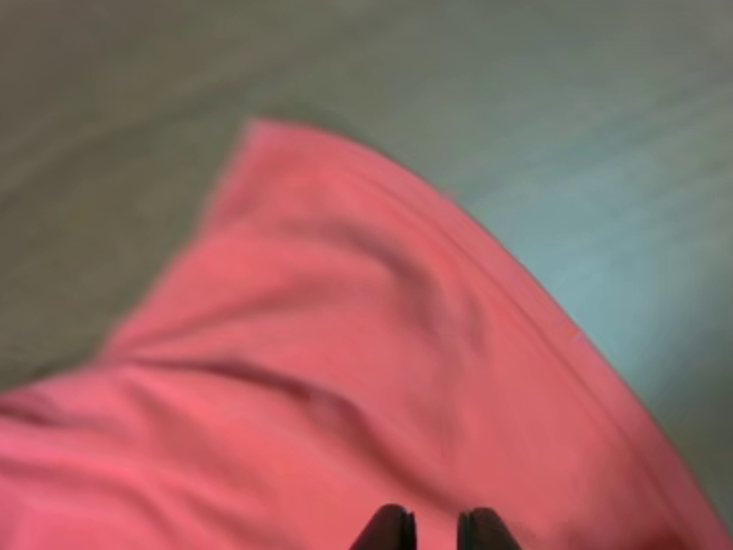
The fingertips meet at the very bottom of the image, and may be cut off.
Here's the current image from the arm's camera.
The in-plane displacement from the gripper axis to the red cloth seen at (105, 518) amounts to 16.3 centimetres left and 15.9 centimetres down.
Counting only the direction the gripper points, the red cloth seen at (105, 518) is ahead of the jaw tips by 17.4 centimetres.
